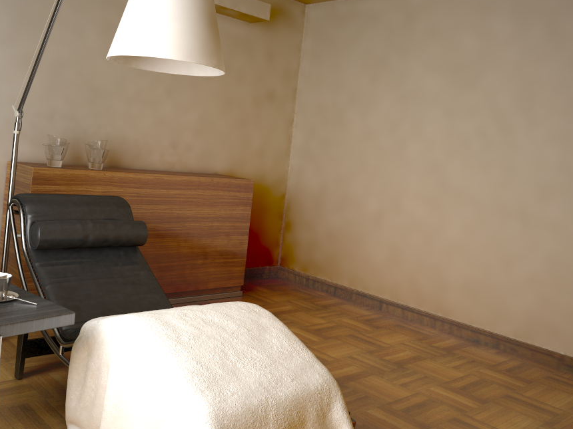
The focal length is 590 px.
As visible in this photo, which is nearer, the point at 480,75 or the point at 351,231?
the point at 480,75

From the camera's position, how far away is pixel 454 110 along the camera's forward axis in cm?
414

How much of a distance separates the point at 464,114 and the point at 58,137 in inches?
106

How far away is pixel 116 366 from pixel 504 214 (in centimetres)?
281

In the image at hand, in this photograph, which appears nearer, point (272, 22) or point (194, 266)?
point (194, 266)

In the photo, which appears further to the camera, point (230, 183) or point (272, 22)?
point (272, 22)

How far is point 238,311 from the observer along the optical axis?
2.27 m

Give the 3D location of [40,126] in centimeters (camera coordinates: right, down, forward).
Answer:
(-158, -57, 371)

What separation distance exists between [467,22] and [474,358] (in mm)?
2257

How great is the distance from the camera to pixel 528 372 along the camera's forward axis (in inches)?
140

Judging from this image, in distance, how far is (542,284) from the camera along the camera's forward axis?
3736 mm

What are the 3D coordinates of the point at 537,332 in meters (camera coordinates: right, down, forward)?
(1.56, 0.73, 3.77)

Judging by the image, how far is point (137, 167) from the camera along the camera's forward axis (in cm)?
425

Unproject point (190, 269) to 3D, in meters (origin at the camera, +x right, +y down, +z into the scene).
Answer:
(-0.67, 0.38, 4.17)

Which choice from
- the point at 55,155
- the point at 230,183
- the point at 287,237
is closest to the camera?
the point at 55,155

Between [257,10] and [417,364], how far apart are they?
9.27 feet

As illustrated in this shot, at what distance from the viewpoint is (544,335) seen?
374 cm

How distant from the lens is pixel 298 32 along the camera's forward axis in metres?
5.15

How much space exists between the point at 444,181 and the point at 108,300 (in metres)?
2.54

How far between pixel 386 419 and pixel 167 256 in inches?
75.7

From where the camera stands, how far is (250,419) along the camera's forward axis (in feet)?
5.94

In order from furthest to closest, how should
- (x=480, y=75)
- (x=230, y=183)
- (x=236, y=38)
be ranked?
(x=236, y=38)
(x=230, y=183)
(x=480, y=75)

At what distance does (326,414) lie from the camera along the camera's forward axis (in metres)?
2.03
